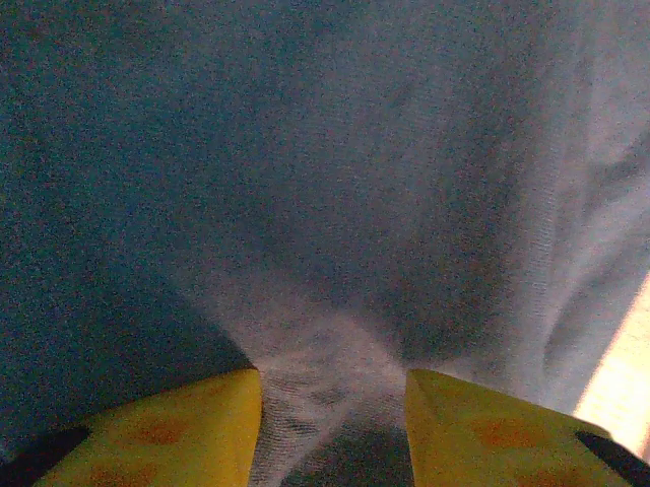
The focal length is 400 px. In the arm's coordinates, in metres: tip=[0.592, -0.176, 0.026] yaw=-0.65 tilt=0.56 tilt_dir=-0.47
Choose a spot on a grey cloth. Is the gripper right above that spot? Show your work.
Grey cloth: at (352, 193)
Going straight down, the gripper lands at: (314, 369)
Error right in the image ≈ 0.012 m
Error up in the image ≈ 0.043 m
Image right, in the arm's axes = (cos(yaw), sin(yaw)) = (cos(-0.65), sin(-0.65)) = (0.796, -0.605)
Image up, in the arm's axes = (-sin(yaw), cos(yaw)) = (0.605, 0.796)
Move = error right · image right + error up · image up = 0.012 · (0.796, -0.605) + 0.043 · (0.605, 0.796) = (0.036, 0.027) m
Goal = tip + move = (0.592, -0.176) + (0.036, 0.027) = (0.628, -0.149) m
Distance to move = √(0.036² + 0.027²) = 0.045 m
Lined up (within 0.02 m)? 0.045 ≥ 0.02, so no
